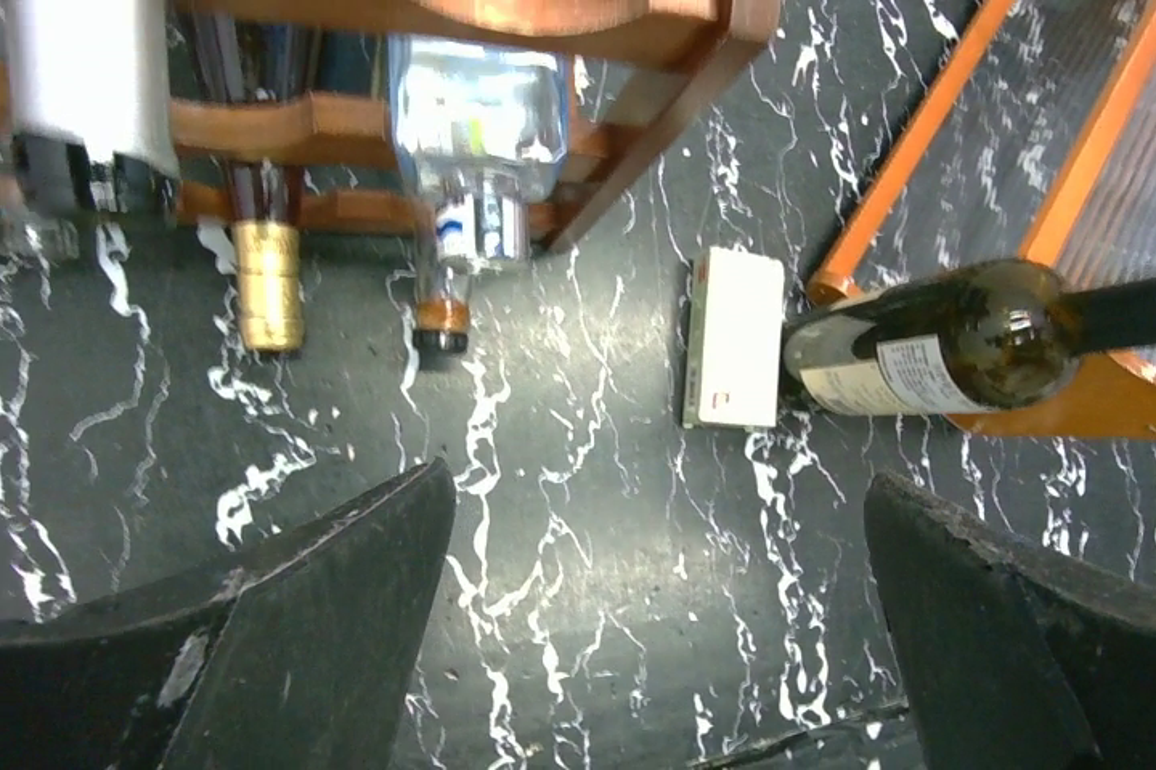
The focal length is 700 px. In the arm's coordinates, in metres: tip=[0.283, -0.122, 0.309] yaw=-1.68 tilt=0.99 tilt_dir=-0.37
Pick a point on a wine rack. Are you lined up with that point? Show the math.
Wine rack: at (689, 40)
Where the gripper would land if it went straight down: (483, 449)
Error right in the picture ~ 0.027 m
Error up in the picture ~ 0.128 m
Picture right, in the arm's axes = (cos(yaw), sin(yaw)) = (cos(-1.68), sin(-1.68)) = (-0.109, -0.994)
Picture up, in the arm's axes = (-sin(yaw), cos(yaw)) = (0.994, -0.109)
Move = error right * picture right + error up * picture up = 0.027 * (-0.109, -0.994) + 0.128 * (0.994, -0.109) = (0.124, -0.041) m
Target = tip + move = (0.283, -0.122) + (0.124, -0.041) = (0.407, -0.163) m
Length of the move = sqrt(0.124**2 + (-0.041)**2) = 0.131 m
Lined up (within 0.02 m)? 0.131 >= 0.02, so no
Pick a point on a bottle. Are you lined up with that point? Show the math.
Bottle: at (964, 340)
Where the gripper would land if it went straight down: (483, 449)
Error right in the picture ~ 0.192 m
Error up in the picture ~ 0.052 m
Picture right, in the arm's axes = (cos(yaw), sin(yaw)) = (cos(-1.68), sin(-1.68)) = (-0.109, -0.994)
Picture up, in the arm's axes = (-sin(yaw), cos(yaw)) = (0.994, -0.109)
Move = error right * picture right + error up * picture up = 0.192 * (-0.109, -0.994) + 0.052 * (0.994, -0.109) = (0.031, -0.197) m
Target = tip + move = (0.283, -0.122) + (0.031, -0.197) = (0.314, -0.319) m
Length of the move = sqrt(0.031**2 + (-0.197)**2) = 0.199 m
Lined up (within 0.02 m)? 0.199 >= 0.02, so no
